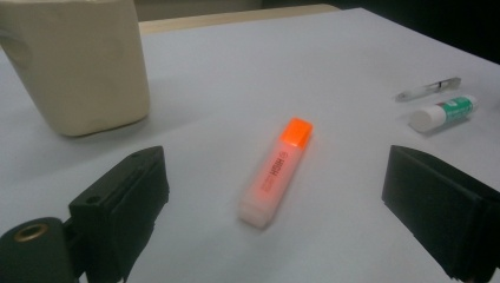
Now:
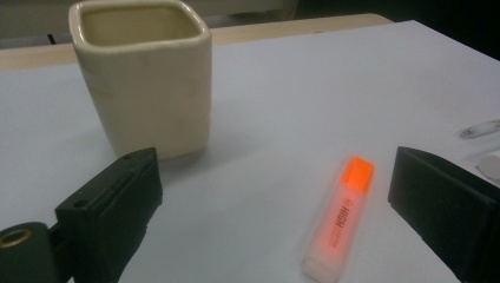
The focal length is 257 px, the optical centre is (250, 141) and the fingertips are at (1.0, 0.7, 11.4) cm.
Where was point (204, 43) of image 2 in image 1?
[124, 1]
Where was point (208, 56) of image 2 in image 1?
[131, 17]
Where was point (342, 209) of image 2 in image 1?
[277, 160]
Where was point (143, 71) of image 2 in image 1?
[60, 27]
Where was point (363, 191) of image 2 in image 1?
[300, 145]
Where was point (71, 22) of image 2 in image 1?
out of view
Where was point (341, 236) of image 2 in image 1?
[274, 182]
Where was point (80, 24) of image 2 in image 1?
out of view
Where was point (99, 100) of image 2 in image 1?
[18, 62]
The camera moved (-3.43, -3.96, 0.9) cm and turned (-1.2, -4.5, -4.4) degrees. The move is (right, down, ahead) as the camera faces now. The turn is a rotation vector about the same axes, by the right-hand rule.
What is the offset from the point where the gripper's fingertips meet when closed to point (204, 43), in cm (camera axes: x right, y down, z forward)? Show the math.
Match in image 1: (124, 1)
Lens distortion: small
Corrected for the turn = (124, 1) rotated by (1.2, 4.5, 4.4) degrees = (158, -10)
Parallax in y = -10 − 43 = -53 px
Pixels from centre = -10 − 141 = -151 px
Depth = (focal length × move down − pixels from centre × move ahead) ÷ parallax = (257 × (-3.96) − (-151) × 0.9) ÷ (-53) = (-1017.72 − (-135.9)) ÷ (-53) = -881.82 ÷ (-53) = 16.6 cm
Right of the camera = (x − centre x) × depth ÷ focal length = (204 − 250) × 16.6 ÷ 257 = -3.0 cm
Down from the camera = (y − centre y) × depth ÷ focal length = (43 − 141) × 16.6 ÷ 257 = -6.3 cm
From the fingertips = (right, down, depth) − fingertips = (-3.0, -6.3, 16.6) − (1.0, 0.7, 11.4) = (-4.0, -7.0, 5.2) cm
If I closed now, would that point be between the fingertips? no
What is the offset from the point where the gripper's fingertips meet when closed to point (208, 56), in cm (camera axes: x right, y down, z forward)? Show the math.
Match in image 1: (131, 17)
Lens distortion: small
Corrected for the turn = (131, 17) rotated by (1.2, 4.5, 4.4) degrees = (163, 6)
Parallax in y = 6 − 56 = -50 px
Pixels from centre = 6 − 141 = -135 px
Depth = (focal length × move down − pixels from centre × move ahead) ÷ parallax = (257 × (-3.96) − (-135) × 0.9) ÷ (-50) = (-1017.72 − (-121.5)) ÷ (-50) = -896.22 ÷ (-50) = 17.9 cm
Right of the camera = (x − centre x) × depth ÷ focal length = (208 − 250) × 17.9 ÷ 257 = -2.9 cm
Down from the camera = (y − centre y) × depth ÷ focal length = (56 − 141) × 17.9 ÷ 257 = -5.9 cm
From the fingertips = (right, down, depth) − fingertips = (-2.9, -5.9, 17.9) − (1.0, 0.7, 11.4) = (-3.9, -6.6, 6.5) cm
If I closed now, would that point be between the fingertips? no
